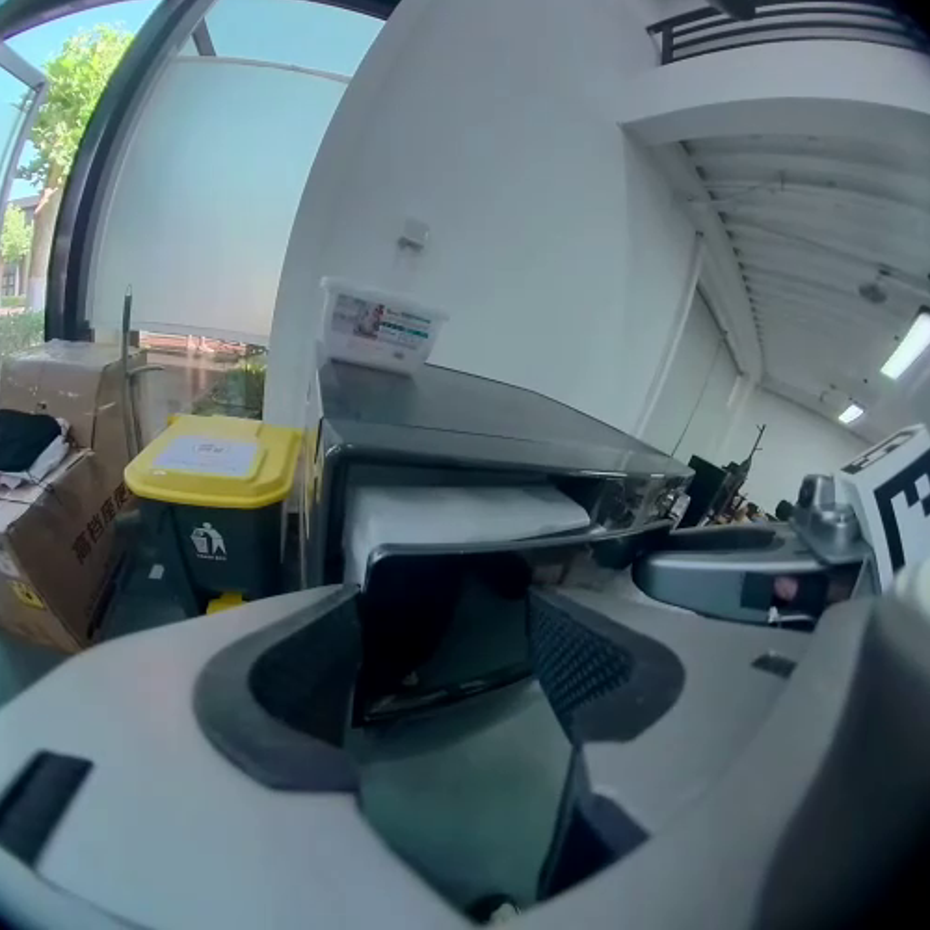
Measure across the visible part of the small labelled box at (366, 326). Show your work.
Physical size ≈ 13.6 cm
Edges: (325, 315), (433, 345)
Apparent size = √((433 − 325)² + (345 − 315)²) = 112 px
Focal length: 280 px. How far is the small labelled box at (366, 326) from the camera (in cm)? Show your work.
Depth = focal length × physical size / apparent size = 280 × 13.6 / 112 = 34.0 cm
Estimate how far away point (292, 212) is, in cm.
78.1
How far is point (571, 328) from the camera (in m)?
1.20
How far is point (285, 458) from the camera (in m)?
0.62
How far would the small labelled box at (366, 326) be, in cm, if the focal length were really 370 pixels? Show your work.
Depth = focal length × physical size / apparent size = 370 × 13.6 / 112 = 44.9 cm
